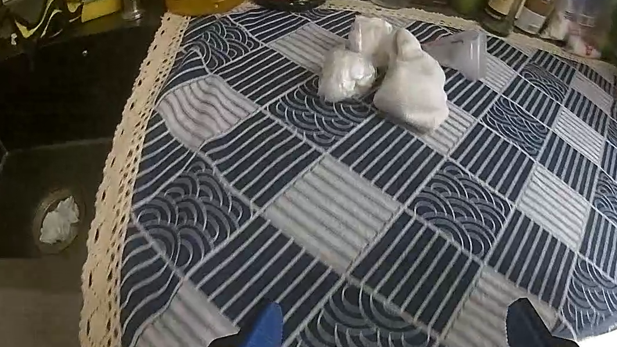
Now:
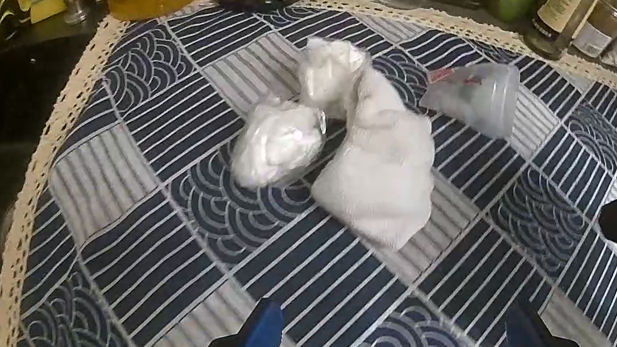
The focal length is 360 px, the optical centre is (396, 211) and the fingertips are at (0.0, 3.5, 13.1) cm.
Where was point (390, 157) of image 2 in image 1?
[424, 75]
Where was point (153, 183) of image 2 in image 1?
[253, 107]
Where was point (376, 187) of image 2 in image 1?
[418, 92]
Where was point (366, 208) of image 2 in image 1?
[414, 106]
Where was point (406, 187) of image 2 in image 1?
[435, 94]
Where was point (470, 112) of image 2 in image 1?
[458, 61]
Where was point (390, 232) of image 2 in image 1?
[428, 122]
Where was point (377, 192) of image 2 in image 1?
[419, 95]
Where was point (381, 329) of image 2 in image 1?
[434, 179]
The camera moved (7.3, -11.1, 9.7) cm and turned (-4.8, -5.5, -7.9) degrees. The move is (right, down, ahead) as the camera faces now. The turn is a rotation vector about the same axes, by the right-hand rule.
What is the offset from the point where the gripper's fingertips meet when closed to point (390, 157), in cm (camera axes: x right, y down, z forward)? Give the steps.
Match in image 1: (424, 75)
Lens distortion: too large to triangulate
Depth by eye ≈ 18.8 cm
Right of the camera = (x - centre x) * depth / focal length = (390 - 396) * 18.8 / 360 = -0.3 cm
Down from the camera = (y - centre y) * depth / focal length = (157 - 211) * 18.8 / 360 = -2.8 cm
Offset = (right, down, depth) - fingertips = (-0.3, -2.8, 18.8) - (0.0, 3.5, 13.1) = (-0.3, -6.3, 5.7) cm
Would the fingertips close on that exact spot? no
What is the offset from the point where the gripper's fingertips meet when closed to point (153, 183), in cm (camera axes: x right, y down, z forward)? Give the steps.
Match in image 1: (253, 107)
Lens distortion: too large to triangulate
Depth by eye ≈ 19.0 cm
Right of the camera ≈ -15.5 cm
Down from the camera ≈ -1.8 cm
Offset = (right, down, depth) - fingertips = (-15.5, -1.8, 19.0) - (0.0, 3.5, 13.1) = (-15.5, -5.3, 5.9) cm
Would the fingertips close on that exact spot? no
